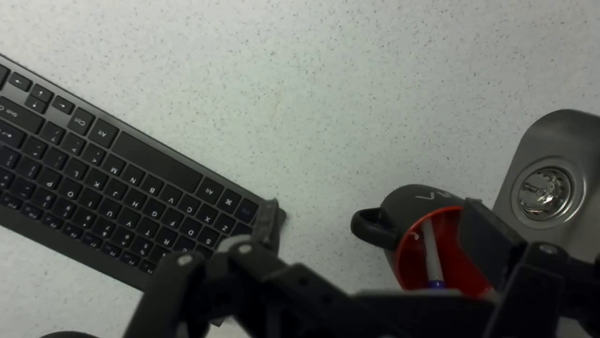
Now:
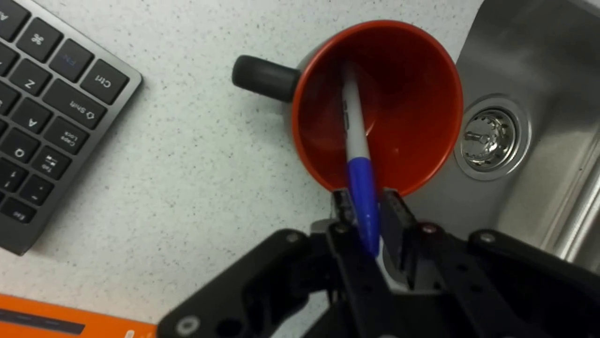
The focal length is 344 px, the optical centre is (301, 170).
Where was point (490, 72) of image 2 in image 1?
[542, 141]
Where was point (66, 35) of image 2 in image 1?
[243, 196]
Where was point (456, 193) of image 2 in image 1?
hidden
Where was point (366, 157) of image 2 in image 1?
[441, 280]
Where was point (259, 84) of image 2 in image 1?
[371, 239]
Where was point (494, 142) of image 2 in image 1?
[550, 193]
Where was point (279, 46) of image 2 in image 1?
[372, 182]
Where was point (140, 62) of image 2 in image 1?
[283, 203]
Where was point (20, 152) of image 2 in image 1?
hidden
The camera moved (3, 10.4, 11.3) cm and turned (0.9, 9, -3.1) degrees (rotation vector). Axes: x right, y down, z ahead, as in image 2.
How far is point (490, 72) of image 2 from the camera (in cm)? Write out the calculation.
In image 1: (542, 141)
Lens distortion: small
With the camera's turn undone = (542, 141) rotated by (-0.9, -9, 3.1) degrees = (470, 159)
Parallax in y = 159 - 72 = 87 px
Pixels from centre = 159 - 170 = -11 px
Depth = (focal length · move down - pixels from centre · move ahead) / parallax = (344 · 10.4 - (-11) · 11.3) / 87 = (3577.6 - (-124.3)) / 87 = 3701.9 / 87 = 42.6 cm
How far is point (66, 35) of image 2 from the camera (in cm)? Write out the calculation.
In image 1: (243, 196)
Lens distortion: small
With the camera's turn undone = (243, 196) rotated by (-0.9, -9, 3.1) degrees = (184, 198)
Parallax in y = 198 - 35 = 163 px
Pixels from centre = 198 - 170 = 28 px
Depth = (focal length · move down - pixels from centre · move ahead) / parallax = (344 · 10.4 - 28 · 11.3) / 163 = (3577.6 - 316.4) / 163 = 3261.2 / 163 = 20.0 cm
